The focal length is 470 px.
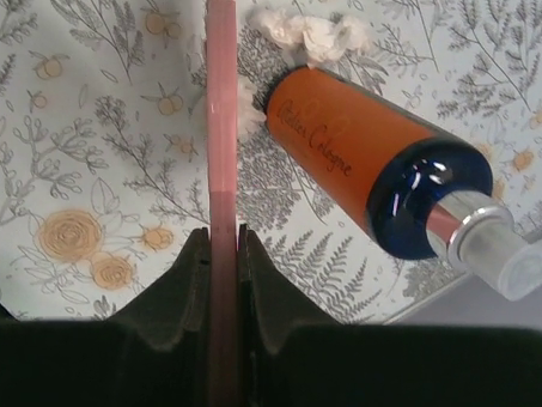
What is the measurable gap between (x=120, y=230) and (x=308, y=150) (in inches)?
5.50

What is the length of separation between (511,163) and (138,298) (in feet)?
1.274

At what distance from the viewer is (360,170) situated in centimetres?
20.2

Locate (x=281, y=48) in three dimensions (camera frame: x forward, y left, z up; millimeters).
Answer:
(280, -6, 94)

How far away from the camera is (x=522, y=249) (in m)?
0.158

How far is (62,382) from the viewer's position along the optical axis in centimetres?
3.1

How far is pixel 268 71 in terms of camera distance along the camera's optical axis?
285 mm

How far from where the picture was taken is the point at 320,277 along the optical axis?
0.388 metres

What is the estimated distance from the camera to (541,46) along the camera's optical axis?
0.352 m

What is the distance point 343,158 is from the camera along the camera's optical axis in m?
0.213

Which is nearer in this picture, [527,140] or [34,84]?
[34,84]

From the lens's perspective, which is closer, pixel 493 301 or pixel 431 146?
pixel 431 146

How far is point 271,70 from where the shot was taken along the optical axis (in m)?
0.285

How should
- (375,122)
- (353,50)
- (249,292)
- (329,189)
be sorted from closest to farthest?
(249,292), (375,122), (329,189), (353,50)

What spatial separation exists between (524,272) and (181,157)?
0.647 feet

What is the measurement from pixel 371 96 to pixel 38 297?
0.245 m

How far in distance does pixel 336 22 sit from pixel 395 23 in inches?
1.66

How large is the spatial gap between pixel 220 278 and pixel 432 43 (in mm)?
267

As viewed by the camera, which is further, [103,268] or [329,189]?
[103,268]

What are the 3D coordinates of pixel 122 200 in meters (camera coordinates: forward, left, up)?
(0.292, 0.094, 0.002)

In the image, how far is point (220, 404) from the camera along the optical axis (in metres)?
0.102

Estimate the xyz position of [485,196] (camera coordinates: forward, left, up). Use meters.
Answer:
(0.179, -0.078, 0.003)

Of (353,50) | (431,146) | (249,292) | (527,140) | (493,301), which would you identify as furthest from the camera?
(493,301)
